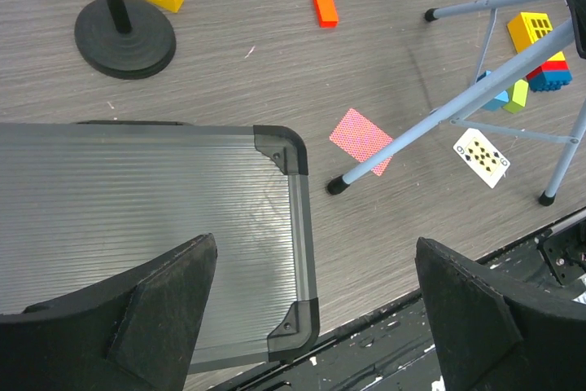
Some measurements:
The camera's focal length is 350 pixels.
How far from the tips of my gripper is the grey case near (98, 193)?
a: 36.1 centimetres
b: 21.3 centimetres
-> b
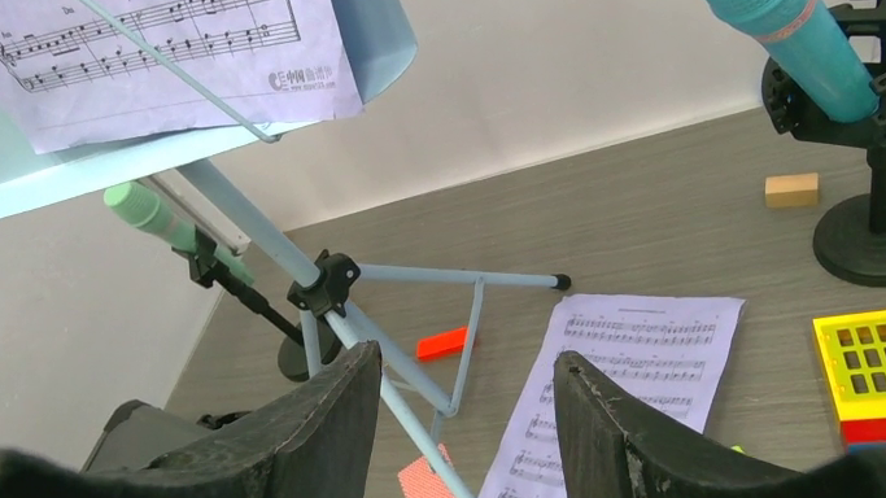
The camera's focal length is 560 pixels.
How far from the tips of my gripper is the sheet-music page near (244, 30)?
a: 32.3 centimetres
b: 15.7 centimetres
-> b
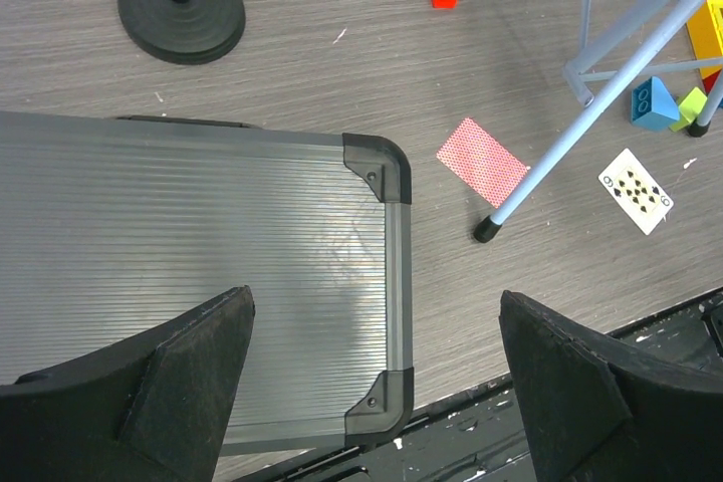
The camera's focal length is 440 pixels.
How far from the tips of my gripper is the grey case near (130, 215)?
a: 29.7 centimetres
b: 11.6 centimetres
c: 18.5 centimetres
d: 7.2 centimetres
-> c
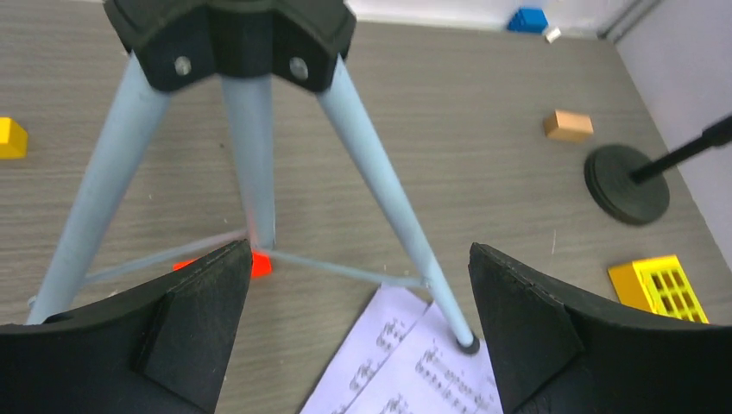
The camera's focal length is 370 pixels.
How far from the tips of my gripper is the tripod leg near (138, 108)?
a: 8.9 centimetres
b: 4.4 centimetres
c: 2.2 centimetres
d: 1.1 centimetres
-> a
